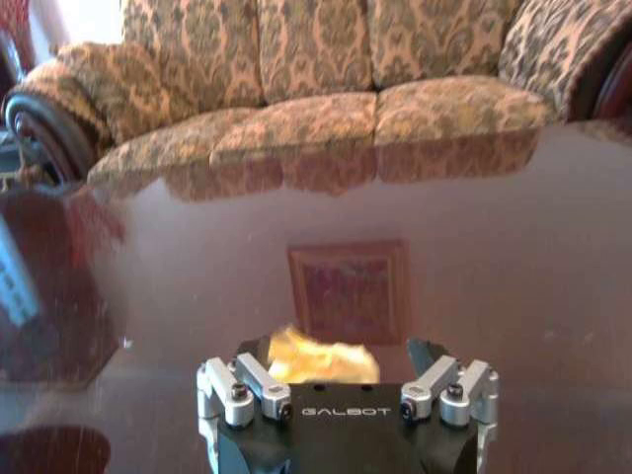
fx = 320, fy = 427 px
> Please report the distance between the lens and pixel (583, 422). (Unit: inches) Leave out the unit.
8.1
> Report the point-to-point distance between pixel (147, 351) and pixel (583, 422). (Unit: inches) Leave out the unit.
14.1
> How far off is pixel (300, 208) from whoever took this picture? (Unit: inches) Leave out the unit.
20.6
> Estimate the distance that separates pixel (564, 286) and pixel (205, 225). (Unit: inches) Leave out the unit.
18.8
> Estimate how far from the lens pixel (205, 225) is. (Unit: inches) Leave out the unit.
20.8
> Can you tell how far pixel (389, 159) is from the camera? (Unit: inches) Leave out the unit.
25.0
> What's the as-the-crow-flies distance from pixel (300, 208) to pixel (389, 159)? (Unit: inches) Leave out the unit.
8.6
